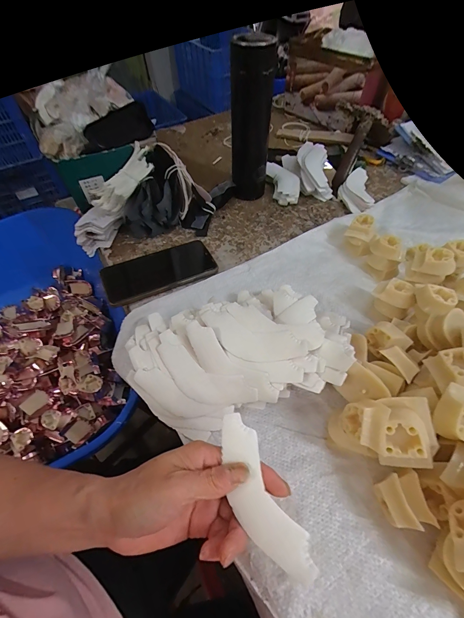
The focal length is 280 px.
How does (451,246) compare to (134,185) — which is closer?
(451,246)

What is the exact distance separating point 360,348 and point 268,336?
0.321 feet

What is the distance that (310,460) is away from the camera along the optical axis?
0.902ft

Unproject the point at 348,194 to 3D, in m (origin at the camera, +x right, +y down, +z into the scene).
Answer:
(0.220, -0.215, 0.525)

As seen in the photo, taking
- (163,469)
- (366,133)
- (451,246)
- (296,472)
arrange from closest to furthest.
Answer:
(163,469) → (296,472) → (451,246) → (366,133)

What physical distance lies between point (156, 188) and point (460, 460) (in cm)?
50.7

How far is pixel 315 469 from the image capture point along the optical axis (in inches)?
10.62

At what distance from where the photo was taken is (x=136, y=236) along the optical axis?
476 millimetres

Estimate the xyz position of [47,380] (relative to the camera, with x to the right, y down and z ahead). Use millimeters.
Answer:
(-300, 116, 454)

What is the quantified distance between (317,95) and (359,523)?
0.863 meters

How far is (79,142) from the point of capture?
47.8 cm

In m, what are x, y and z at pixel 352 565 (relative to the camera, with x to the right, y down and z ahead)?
(0.099, 0.210, 0.229)

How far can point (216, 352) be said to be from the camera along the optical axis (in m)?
0.295

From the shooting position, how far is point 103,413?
481 millimetres

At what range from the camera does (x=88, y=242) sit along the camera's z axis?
459mm

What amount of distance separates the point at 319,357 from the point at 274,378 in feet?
0.168

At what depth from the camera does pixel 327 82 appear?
66.6 centimetres

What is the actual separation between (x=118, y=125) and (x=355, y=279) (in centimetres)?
46.2

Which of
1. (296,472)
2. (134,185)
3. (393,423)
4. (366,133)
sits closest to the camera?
(393,423)

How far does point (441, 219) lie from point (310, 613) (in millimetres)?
579

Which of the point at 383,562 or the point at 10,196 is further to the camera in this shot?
the point at 10,196

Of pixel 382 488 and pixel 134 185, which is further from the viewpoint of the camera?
pixel 134 185

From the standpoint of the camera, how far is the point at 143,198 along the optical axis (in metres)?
0.456
